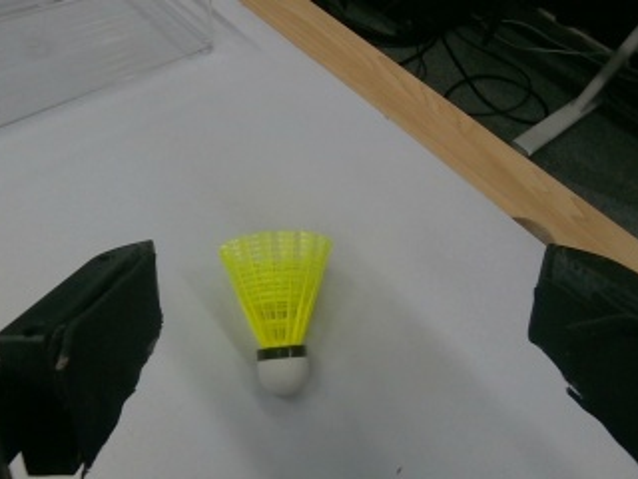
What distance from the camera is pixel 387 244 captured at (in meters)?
0.301

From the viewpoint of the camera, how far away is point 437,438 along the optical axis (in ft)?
0.776

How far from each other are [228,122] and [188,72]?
2.64 inches

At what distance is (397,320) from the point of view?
0.271 metres

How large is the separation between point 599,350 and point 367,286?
0.207m

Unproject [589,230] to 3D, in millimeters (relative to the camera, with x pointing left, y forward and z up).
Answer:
(-226, 371, 7)

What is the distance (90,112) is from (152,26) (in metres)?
0.120

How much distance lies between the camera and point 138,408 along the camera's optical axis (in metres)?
0.217

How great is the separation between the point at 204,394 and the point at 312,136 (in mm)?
209

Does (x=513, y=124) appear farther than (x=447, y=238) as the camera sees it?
Yes

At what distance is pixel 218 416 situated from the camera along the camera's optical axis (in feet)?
0.729

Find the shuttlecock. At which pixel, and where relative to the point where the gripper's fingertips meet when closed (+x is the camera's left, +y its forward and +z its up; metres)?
[278,300], offset (0.025, 0.109, -0.025)

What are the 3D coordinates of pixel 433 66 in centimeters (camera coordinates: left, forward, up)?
(-41.8, 160.0, 63.1)

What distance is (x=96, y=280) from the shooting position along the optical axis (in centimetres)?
7.1

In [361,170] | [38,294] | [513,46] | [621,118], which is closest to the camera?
[38,294]

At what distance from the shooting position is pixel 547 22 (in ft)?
5.919

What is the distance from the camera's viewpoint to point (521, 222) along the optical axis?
0.362 meters

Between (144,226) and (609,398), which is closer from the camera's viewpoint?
(609,398)
